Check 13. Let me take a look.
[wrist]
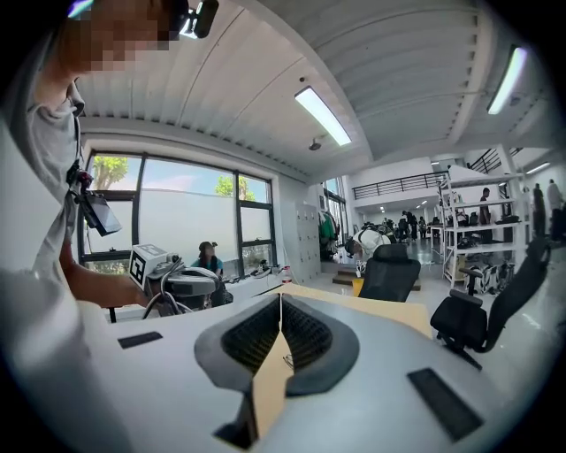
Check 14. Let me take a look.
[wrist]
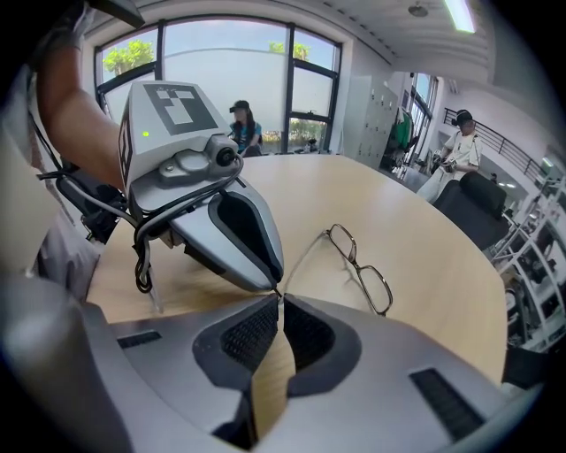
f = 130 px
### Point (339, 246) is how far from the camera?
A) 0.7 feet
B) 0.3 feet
A

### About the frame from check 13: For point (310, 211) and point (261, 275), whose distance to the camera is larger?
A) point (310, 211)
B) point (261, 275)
A

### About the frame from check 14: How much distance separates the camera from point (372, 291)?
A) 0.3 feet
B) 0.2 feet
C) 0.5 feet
C

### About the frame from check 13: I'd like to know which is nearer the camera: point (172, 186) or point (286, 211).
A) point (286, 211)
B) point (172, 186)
B

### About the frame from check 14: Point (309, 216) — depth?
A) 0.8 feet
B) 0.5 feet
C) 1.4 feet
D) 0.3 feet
A

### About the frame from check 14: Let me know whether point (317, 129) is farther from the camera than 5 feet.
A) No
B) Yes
B

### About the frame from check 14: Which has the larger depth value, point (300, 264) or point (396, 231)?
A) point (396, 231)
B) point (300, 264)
A

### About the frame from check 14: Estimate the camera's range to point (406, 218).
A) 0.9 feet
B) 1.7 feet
A

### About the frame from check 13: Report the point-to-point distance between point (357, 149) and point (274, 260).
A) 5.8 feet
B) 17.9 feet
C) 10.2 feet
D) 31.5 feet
C

